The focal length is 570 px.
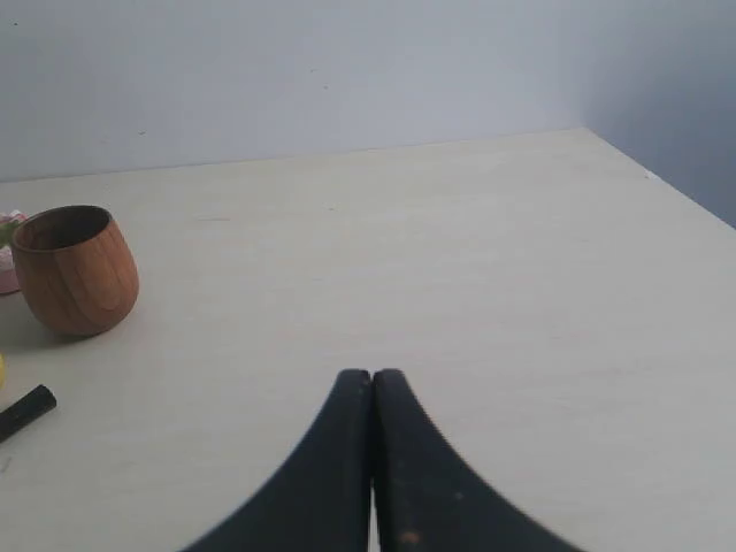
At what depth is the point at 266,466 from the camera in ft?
1.04

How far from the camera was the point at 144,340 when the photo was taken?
407mm

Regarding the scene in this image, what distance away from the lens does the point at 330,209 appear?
1.861 ft

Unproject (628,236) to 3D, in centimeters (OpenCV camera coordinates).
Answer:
(23.7, -1.6, 51.6)

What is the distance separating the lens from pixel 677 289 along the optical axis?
448 millimetres

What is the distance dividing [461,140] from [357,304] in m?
0.35

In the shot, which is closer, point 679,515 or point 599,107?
point 679,515

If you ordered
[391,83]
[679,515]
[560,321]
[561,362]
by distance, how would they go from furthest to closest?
[391,83] → [560,321] → [561,362] → [679,515]

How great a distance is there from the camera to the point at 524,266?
1.566 ft

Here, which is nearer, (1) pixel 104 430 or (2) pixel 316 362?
(1) pixel 104 430

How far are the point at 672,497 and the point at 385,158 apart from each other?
0.47 meters

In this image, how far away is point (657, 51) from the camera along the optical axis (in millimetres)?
697

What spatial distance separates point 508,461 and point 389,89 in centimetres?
46.4

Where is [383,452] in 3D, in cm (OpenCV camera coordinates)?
(0.3, 3.1, 8.9)

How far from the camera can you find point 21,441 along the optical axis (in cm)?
33.5

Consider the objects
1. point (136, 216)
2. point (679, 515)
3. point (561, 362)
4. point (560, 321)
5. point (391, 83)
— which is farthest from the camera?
point (391, 83)

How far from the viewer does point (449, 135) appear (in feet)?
2.33

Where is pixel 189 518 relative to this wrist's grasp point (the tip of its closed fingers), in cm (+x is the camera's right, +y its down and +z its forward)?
(-9.2, 10.1, 17.2)

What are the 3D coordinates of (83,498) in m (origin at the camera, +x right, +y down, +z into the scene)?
(-0.150, 0.130, 0.303)

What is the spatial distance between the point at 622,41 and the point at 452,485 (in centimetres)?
73.1

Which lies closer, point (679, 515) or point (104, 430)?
point (679, 515)

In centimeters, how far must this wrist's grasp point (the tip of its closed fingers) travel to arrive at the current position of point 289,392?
25.3

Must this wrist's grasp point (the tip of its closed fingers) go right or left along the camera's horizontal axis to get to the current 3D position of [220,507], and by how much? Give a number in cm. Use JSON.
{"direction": "left", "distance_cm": 7.7}

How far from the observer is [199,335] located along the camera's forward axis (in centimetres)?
41.1

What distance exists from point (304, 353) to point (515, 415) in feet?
0.47

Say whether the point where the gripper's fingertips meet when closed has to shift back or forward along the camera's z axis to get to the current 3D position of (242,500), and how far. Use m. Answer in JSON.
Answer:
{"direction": "forward", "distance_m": 0.180}

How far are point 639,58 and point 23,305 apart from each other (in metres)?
0.71
